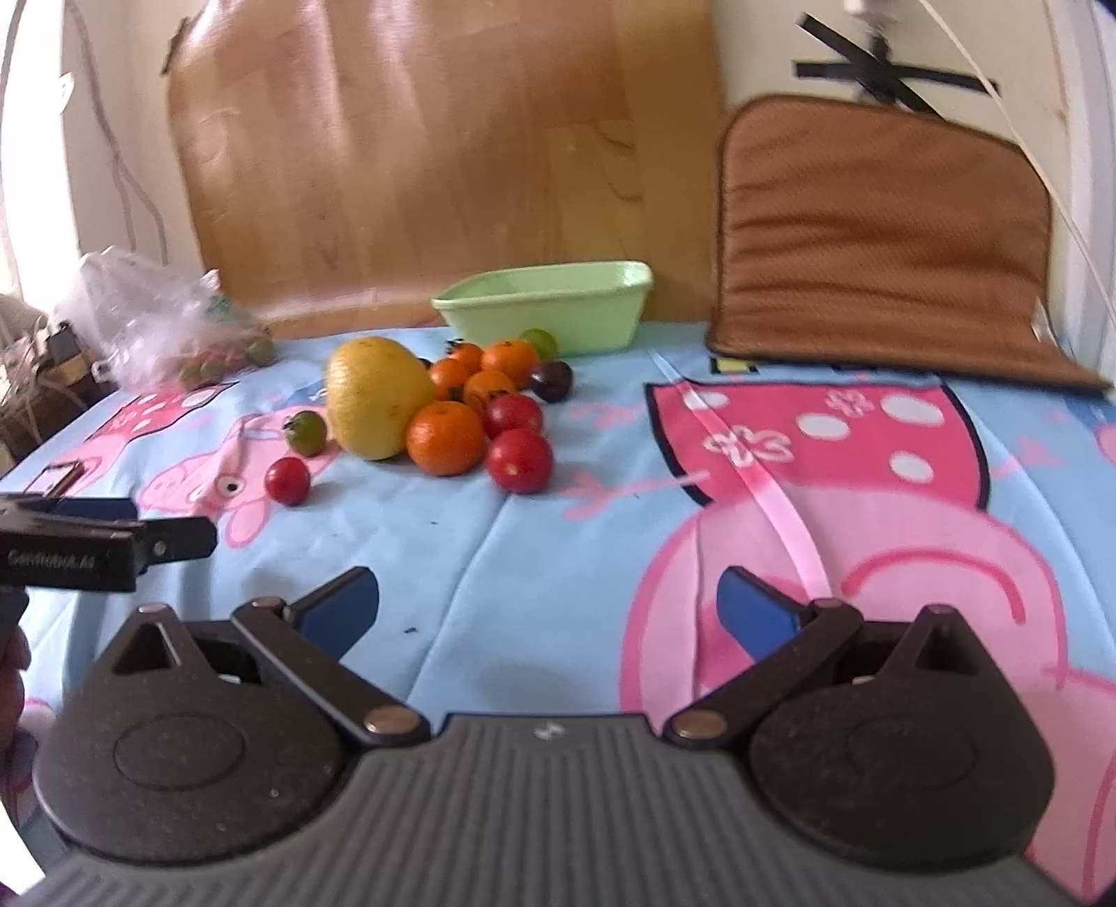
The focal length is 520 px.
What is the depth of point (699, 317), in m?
0.484
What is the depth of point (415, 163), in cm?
48.7
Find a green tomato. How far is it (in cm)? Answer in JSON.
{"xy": [305, 433], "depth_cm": 28.1}
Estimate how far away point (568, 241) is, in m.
0.501
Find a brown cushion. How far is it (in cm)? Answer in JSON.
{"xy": [886, 244], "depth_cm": 37.7}
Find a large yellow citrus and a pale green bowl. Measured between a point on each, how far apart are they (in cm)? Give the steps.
Large yellow citrus: pixel (376, 398), depth ≈ 24.3 cm
Pale green bowl: pixel (550, 307), depth ≈ 35.9 cm
Gap in the image plane ≈ 11.4 cm
Depth gap = 35.9 - 24.3 = 11.6 cm
Distance = √(gap in the image plane² + depth gap²) = √(11.4² + 11.6²) = 16.3 cm
